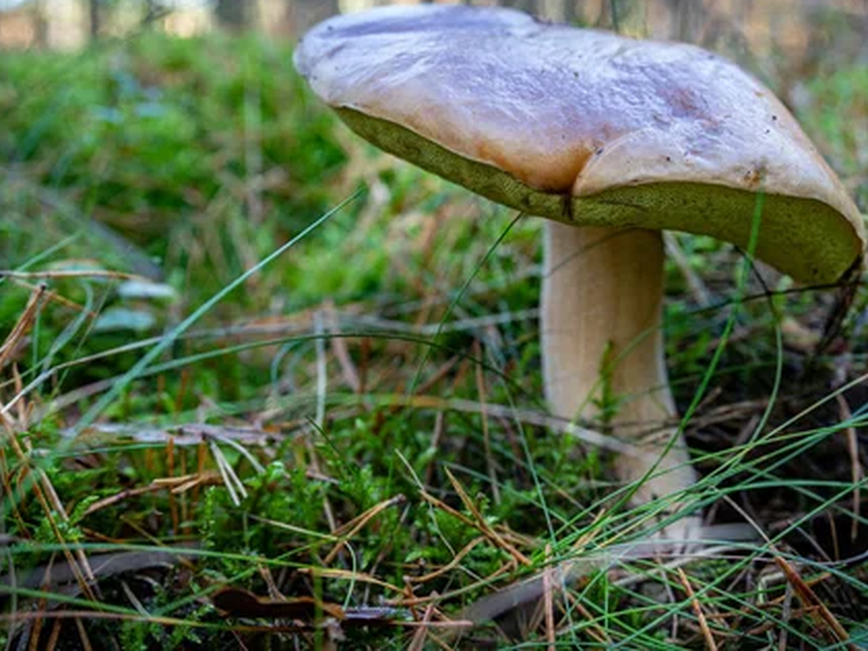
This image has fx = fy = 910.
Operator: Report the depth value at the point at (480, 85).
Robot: 191 millimeters
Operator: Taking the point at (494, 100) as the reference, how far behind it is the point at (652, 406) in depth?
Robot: 76 millimeters
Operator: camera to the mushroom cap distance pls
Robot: 187 millimeters
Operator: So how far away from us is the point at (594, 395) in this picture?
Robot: 262 millimeters
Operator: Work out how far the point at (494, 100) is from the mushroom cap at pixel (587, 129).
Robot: 20 millimeters
